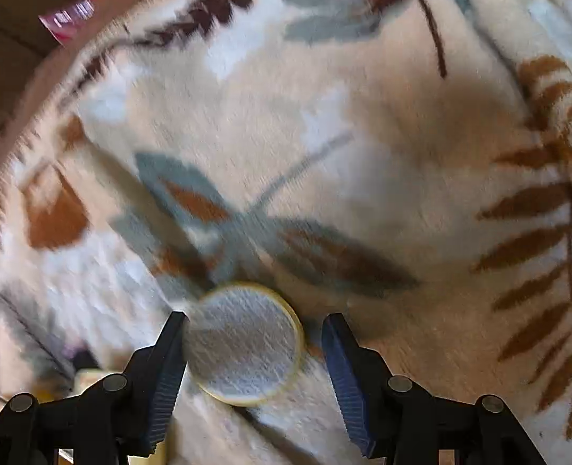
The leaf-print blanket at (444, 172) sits 11.9 cm from the camera.
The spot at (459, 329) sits 10.5 cm from the camera.
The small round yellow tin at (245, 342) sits 11.5 cm from the camera.
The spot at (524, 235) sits 10.3 cm from the camera.
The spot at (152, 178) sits 16.9 cm from the camera.
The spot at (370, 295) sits 11.9 cm from the camera.
